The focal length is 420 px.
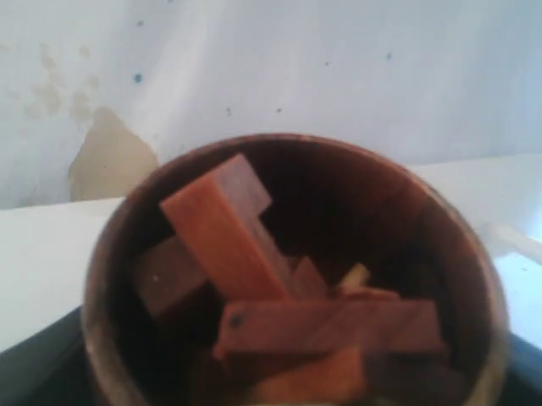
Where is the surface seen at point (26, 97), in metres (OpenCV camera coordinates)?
(-0.278, -0.099, 0.483)

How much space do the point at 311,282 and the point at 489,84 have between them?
67.0 centimetres

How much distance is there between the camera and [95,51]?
0.482 meters

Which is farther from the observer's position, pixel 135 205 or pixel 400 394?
pixel 135 205

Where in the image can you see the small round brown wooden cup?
(381, 220)

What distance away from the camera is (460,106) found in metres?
0.658

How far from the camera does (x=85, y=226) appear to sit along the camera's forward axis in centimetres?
49.9

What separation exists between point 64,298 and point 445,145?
0.591 metres

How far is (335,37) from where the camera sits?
0.565 m

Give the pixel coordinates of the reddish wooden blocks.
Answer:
(229,229)

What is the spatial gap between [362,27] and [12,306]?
51.7 cm

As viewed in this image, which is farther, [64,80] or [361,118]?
[361,118]

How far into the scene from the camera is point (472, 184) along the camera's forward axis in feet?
2.035

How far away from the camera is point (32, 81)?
47.7 centimetres

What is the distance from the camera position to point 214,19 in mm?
507

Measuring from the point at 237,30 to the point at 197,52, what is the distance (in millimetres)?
57

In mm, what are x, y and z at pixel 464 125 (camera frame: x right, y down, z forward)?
(314, -95, 677)

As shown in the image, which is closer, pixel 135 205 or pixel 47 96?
pixel 135 205

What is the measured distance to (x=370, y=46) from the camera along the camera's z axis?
1.915 feet
